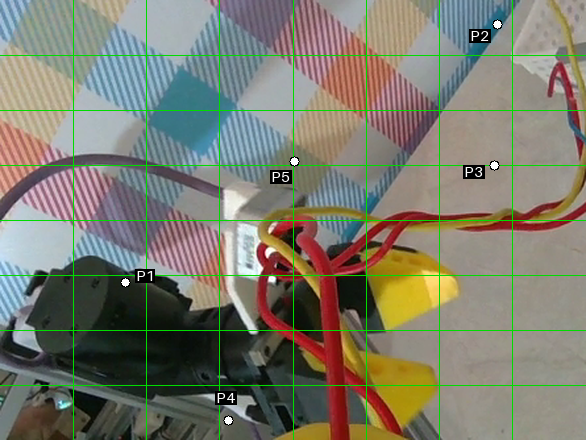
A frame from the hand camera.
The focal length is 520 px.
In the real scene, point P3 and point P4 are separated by 58 centimetres, point to point.
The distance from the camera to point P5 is 79 centimetres.
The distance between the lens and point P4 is 85 centimetres.
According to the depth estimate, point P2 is 81 centimetres from the camera.
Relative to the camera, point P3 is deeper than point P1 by 34 centimetres.
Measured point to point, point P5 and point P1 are 53 centimetres apart.
